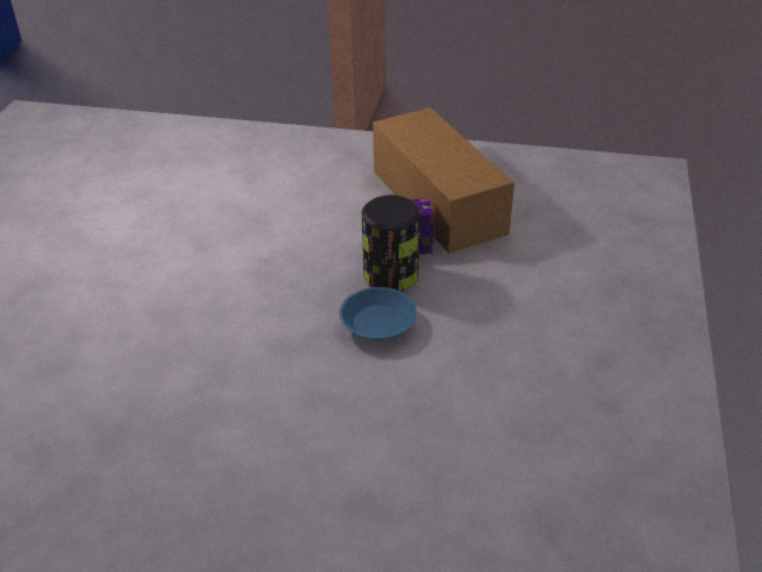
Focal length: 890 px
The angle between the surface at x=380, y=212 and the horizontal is 0 deg.
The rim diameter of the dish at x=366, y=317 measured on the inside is 9cm.
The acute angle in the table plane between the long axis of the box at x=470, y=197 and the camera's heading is 26 deg.
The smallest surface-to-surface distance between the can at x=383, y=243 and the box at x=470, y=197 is 6cm.
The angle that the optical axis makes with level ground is 40 deg.
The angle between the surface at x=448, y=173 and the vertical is 90 deg.
